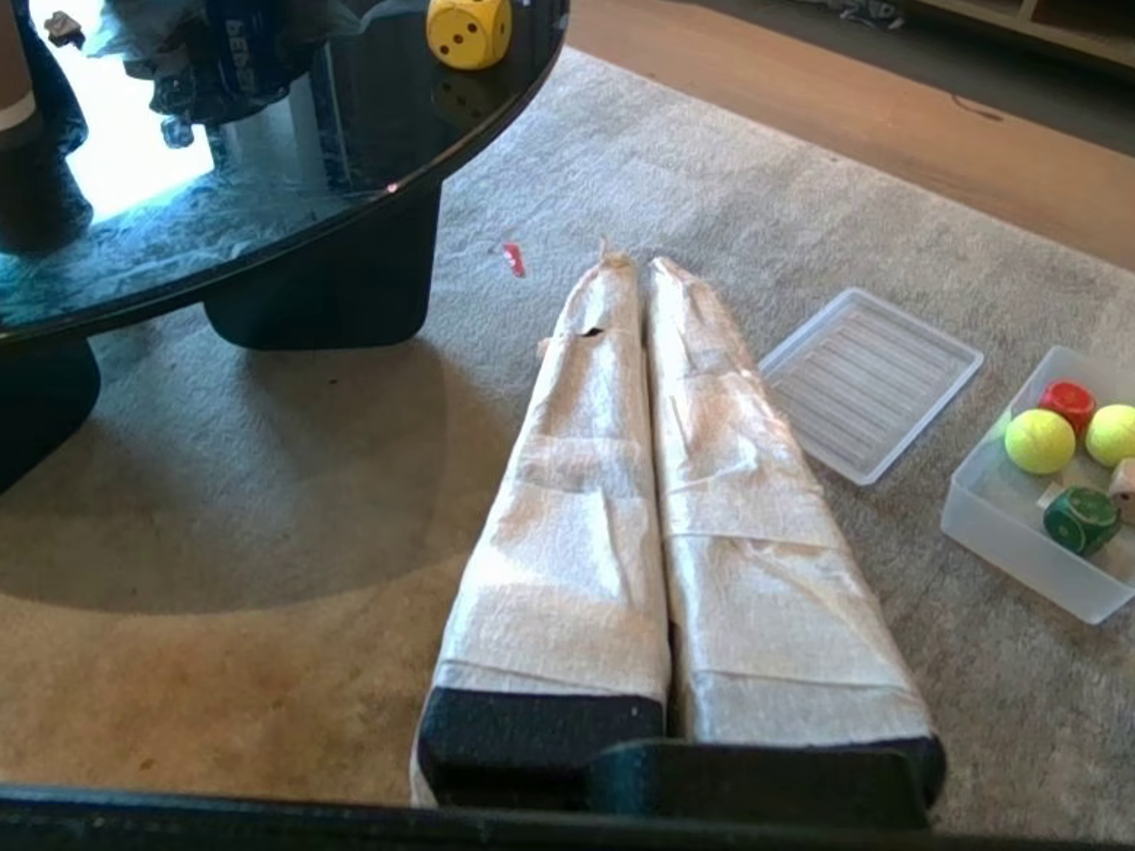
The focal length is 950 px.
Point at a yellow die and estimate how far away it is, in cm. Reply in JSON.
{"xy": [466, 16], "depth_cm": 68.1}
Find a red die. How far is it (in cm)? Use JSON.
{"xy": [1069, 400], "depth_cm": 100.5}
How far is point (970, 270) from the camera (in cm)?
124.8
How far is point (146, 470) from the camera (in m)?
0.982
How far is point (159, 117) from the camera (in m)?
0.659
